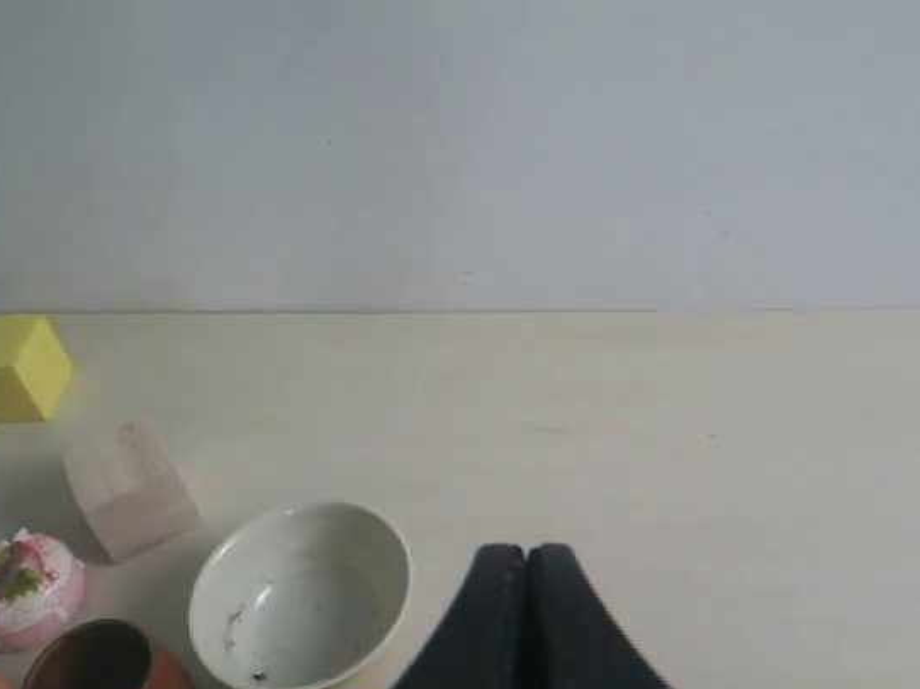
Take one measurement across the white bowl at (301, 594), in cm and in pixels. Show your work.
True span ≈ 10.9 cm
Edge pixels: (247, 525), (353, 671)
Span in the image = √((353 − 247)² + (671 − 525)²) = 180 px
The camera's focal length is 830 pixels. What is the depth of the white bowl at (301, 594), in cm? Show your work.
Depth = focal length × true span / span in the image = 830 × 10.9 / 180 = 50.3 cm
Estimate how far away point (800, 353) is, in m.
0.68
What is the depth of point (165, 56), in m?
0.58
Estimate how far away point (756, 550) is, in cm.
54.5
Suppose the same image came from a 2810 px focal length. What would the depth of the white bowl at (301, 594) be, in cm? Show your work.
Depth = focal length × true span / span in the image = 2810 × 10.9 / 180 = 170.2 cm
